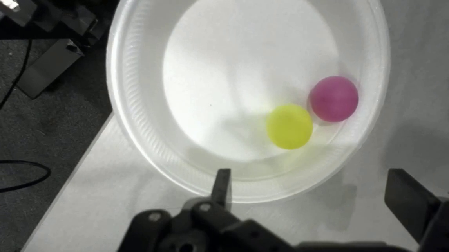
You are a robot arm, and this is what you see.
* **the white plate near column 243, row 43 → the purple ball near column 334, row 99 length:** 8.9cm
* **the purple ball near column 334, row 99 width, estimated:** 4.1cm
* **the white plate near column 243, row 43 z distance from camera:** 23.9cm
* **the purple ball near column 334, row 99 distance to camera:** 23.9cm
